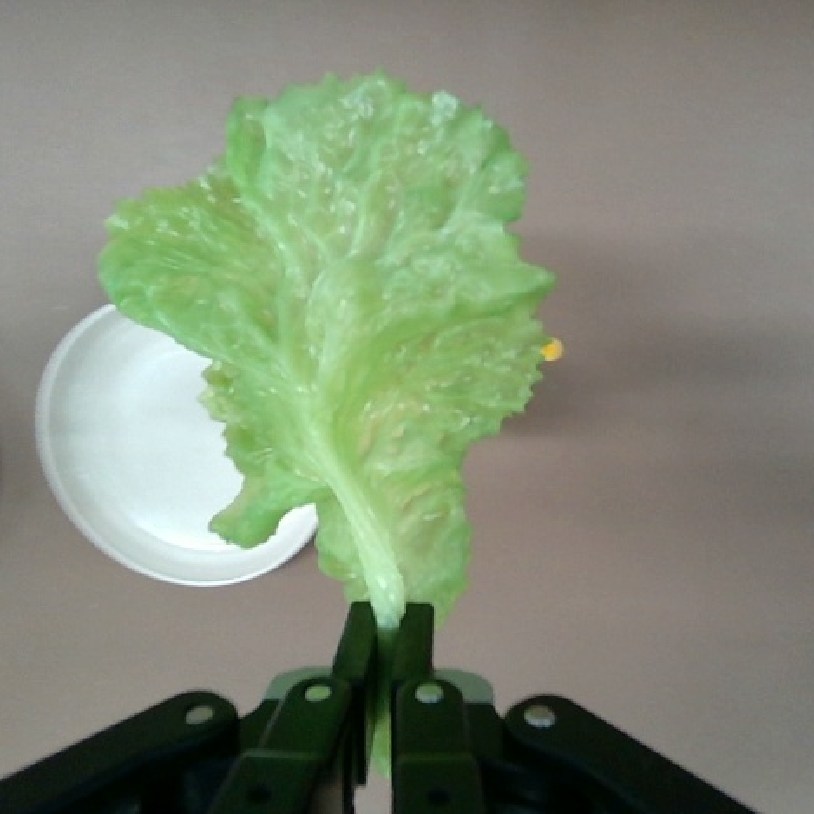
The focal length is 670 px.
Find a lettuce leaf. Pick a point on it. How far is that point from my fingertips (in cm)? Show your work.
Where the fingertips would meet: at (394, 644), depth: about 16.4 cm
Lettuce leaf: at (339, 262), depth: about 15.0 cm
Forward = object depth - fingertip depth = 15.0 - 16.4 = -1.4 cm
Right of the fingertips: about -1.1 cm
Down from the fingertips: about -9.0 cm
Straight-line distance = sqrt(forward^2 + right^2 + down^2) = sqrt((-1.4)^2 + (-1.1)^2 + (-9.0)^2) = 9.2 cm
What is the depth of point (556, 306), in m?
0.412
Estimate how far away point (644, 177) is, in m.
0.391
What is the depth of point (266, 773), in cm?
9.1
